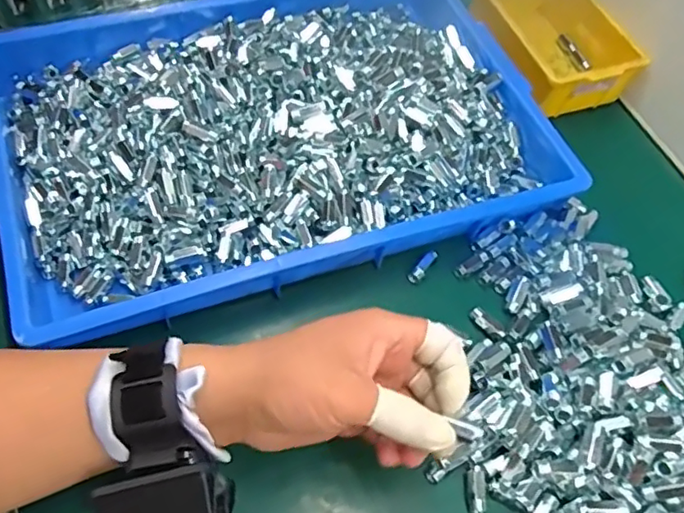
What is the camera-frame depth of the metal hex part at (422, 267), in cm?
43.8
